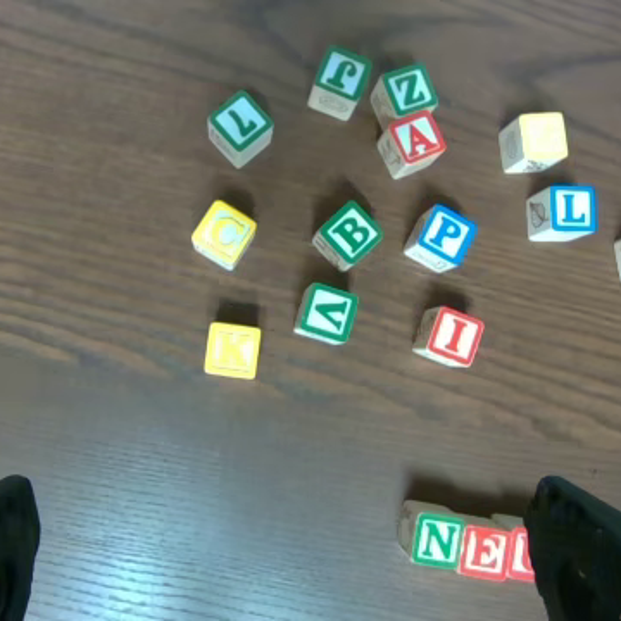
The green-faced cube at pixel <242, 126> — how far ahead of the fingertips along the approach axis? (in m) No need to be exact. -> 0.29 meters or so.
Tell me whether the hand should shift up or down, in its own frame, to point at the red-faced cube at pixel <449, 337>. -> You'd move down.
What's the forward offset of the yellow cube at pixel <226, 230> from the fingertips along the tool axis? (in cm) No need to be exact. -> 25 centimeters from the fingertips.
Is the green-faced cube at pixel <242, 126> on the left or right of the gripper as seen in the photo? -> Left, I think.
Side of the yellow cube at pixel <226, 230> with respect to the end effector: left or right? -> Confirmed: left.
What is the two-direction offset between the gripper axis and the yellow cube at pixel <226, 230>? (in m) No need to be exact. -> Move the gripper 0.03 meters to the left and 0.03 meters down.
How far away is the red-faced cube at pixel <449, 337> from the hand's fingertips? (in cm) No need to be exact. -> I estimate 27 centimeters.
